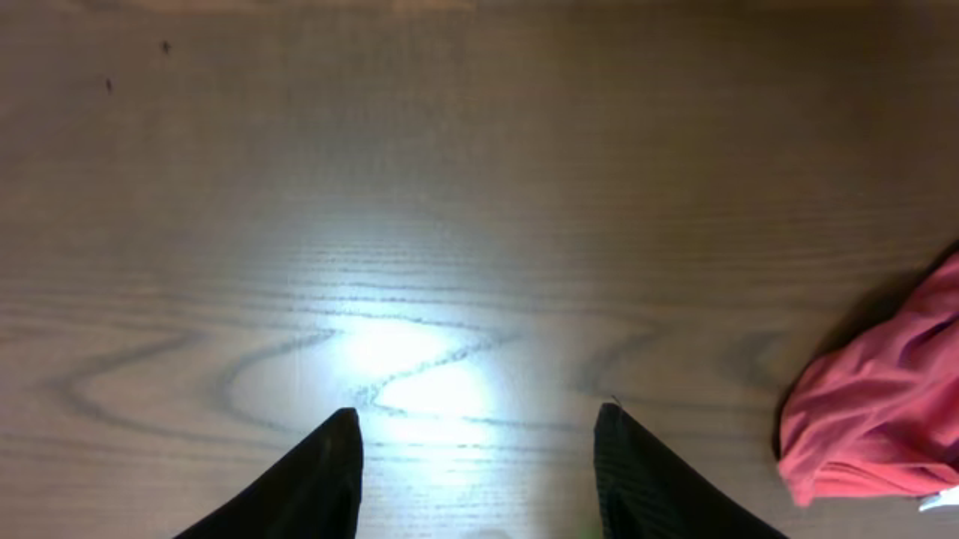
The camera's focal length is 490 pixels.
teleop check: sideways distance from claw to the red cloth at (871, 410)? Use a full sentence.
The lateral move that lines the hand up with the red cloth is 22.6 cm right.
Give the along-axis distance from the fingertip plane to the red cloth. Use a full sentence.
To be level with the red cloth, the gripper must still advance 14.6 cm.
